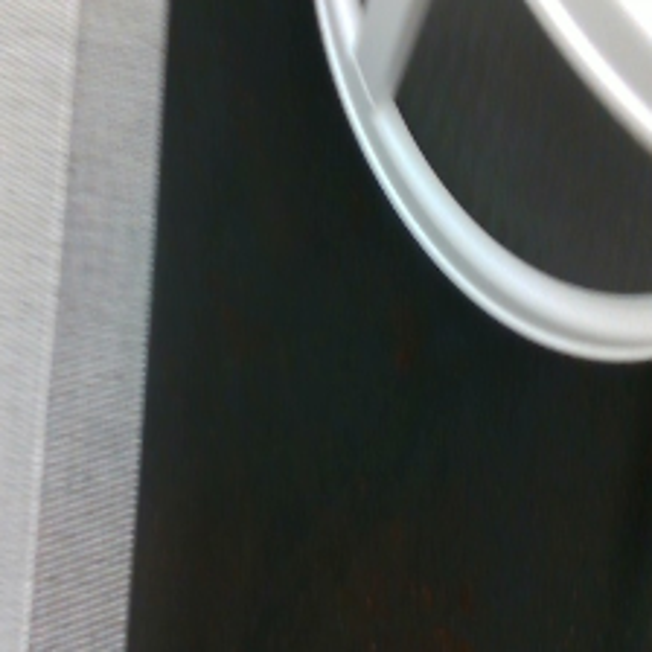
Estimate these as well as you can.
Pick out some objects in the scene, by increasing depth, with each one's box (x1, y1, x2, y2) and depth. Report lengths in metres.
white fabric cloth: [0, 0, 166, 652]; 0.343 m
white plastic ring: [314, 0, 652, 361]; 0.348 m

